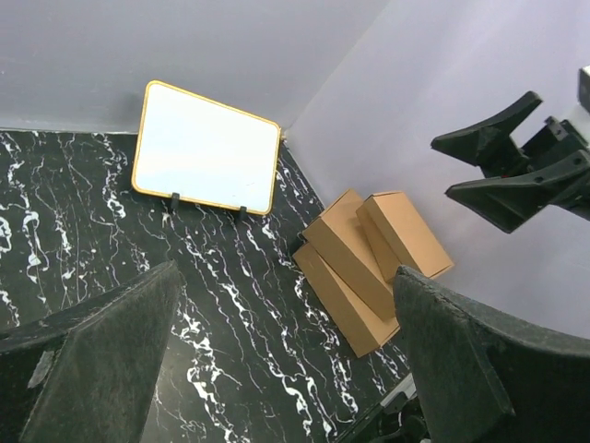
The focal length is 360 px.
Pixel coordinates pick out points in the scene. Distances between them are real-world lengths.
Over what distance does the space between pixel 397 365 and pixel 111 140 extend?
0.772 meters

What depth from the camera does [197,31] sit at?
67.4cm

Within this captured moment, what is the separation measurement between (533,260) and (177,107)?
768 millimetres

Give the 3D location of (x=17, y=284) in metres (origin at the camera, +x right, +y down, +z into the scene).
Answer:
(-0.366, 0.082, 0.483)

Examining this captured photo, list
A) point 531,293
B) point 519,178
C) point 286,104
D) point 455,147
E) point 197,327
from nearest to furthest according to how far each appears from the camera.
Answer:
point 519,178, point 455,147, point 197,327, point 531,293, point 286,104

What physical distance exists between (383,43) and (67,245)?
81.7 centimetres

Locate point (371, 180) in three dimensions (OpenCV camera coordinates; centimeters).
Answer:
(22.0, -11.4, 95.2)

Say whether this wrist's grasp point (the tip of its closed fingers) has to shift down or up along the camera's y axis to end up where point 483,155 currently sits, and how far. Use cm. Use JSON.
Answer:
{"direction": "up", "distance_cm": 10.3}

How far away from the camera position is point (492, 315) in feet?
0.292

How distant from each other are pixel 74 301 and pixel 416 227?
642mm

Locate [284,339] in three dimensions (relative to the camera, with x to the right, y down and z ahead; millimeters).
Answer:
(-7, 215, 676)

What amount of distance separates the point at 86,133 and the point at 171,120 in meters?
0.169

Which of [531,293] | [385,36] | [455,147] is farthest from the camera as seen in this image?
[385,36]

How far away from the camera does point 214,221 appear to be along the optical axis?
0.745m

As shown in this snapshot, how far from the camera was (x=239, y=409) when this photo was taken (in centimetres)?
55.5

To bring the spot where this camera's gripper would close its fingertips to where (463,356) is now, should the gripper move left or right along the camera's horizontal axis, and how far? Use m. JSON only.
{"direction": "right", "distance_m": 0.044}

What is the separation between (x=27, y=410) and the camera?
0.209 feet

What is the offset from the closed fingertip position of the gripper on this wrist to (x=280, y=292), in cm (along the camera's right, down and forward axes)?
(-1.3, 11.9, 58.7)

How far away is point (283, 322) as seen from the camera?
696 millimetres

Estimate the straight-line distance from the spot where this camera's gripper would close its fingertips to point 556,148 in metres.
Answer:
0.374

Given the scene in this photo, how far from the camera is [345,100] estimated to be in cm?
97.8

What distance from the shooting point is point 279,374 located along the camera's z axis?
0.628 meters

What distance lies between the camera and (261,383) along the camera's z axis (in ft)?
1.968

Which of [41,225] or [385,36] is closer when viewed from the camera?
[41,225]

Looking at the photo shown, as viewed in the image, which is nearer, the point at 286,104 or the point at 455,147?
the point at 455,147

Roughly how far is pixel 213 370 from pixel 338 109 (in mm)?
740

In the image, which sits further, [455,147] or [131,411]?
[455,147]
